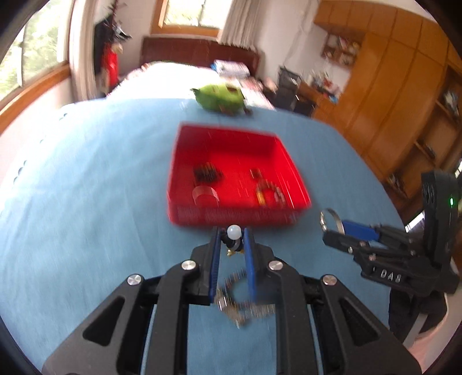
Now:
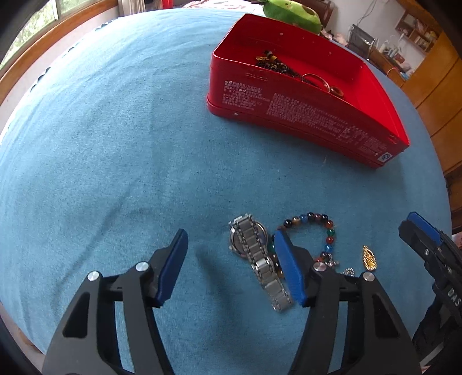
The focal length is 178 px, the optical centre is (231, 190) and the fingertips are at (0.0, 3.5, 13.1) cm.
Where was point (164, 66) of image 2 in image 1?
[131, 182]
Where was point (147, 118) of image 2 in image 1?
[134, 231]
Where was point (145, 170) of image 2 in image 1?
[145, 265]
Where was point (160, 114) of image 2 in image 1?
[143, 228]
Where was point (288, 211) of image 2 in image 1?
[230, 269]
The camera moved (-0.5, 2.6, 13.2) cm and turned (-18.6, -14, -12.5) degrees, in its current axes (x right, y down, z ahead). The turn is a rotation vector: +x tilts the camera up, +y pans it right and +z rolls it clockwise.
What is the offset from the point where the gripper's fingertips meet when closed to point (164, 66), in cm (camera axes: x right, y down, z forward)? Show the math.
Match in image 1: (131, 182)
Lens distortion: too large to triangulate
Estimated depth ≈ 19.6 cm
Right of the camera ≈ -9.6 cm
Down from the camera ≈ -17.7 cm
From the fingertips = (right, down, depth) - fingertips = (-9.6, -17.7, 19.6) - (0.0, 3.5, 13.1) = (-9.6, -21.2, 6.5) cm
Between the fingers? no
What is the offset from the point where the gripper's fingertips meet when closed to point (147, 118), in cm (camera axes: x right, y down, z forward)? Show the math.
Match in image 1: (134, 231)
Lens distortion: too large to triangulate
Estimated depth ≈ 16.0 cm
Right of the camera ≈ -8.8 cm
Down from the camera ≈ -7.5 cm
From the fingertips = (right, down, depth) - fingertips = (-8.8, -7.5, 16.0) - (0.0, 3.5, 13.1) = (-8.8, -11.0, 2.9) cm
Between the fingers? no
